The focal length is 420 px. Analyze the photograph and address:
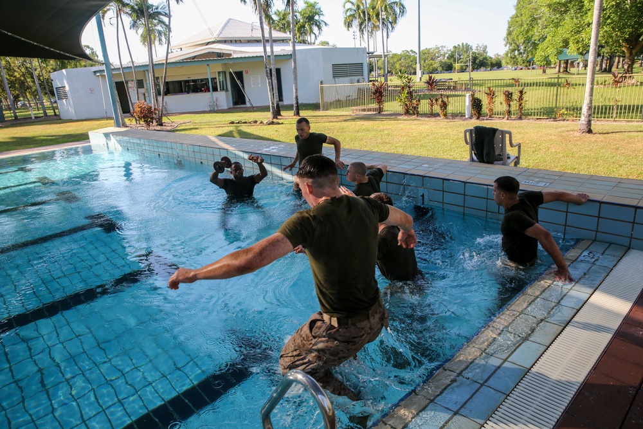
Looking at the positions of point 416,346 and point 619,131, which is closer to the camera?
point 416,346

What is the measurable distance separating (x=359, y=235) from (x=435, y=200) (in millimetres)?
5059

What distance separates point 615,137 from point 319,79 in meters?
21.5

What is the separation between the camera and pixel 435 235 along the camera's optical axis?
20.5ft

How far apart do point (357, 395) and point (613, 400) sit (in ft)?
5.34

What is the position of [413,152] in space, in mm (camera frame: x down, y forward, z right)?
(-1530, 10352, 2248)

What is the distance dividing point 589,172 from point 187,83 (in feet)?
98.6

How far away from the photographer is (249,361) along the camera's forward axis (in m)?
3.83

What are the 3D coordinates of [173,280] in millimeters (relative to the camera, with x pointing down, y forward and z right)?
(381, 2430, -850)

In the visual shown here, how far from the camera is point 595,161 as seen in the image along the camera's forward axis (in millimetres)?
8203

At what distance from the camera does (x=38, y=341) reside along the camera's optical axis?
14.3ft

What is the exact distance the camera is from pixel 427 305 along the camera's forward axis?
14.3 feet

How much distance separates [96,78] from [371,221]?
35.0m

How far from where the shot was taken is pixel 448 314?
13.9 ft

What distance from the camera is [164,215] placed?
8.15 m

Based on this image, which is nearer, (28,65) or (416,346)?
(416,346)

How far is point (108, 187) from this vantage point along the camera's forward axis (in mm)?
10664

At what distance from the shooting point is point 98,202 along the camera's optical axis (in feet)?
30.8

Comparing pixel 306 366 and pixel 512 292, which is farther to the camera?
pixel 512 292

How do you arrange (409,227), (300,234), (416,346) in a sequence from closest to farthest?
(300,234) → (409,227) → (416,346)

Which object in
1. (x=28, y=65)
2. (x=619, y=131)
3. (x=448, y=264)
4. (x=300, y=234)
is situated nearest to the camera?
(x=300, y=234)

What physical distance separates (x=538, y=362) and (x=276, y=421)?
1927 mm

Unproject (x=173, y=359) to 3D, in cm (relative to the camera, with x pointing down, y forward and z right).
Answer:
(137, 397, -139)
